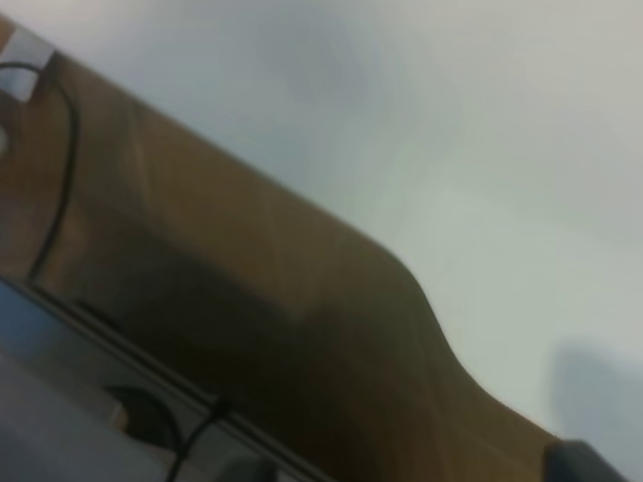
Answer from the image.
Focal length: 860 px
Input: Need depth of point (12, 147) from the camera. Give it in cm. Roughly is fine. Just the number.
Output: 109
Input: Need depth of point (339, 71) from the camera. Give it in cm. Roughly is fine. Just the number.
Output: 32
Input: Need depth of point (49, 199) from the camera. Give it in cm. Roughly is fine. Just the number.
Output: 107
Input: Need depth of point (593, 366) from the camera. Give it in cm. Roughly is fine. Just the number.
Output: 28
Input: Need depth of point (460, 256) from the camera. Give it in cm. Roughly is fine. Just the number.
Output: 30
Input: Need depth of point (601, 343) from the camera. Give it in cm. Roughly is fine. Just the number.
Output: 29
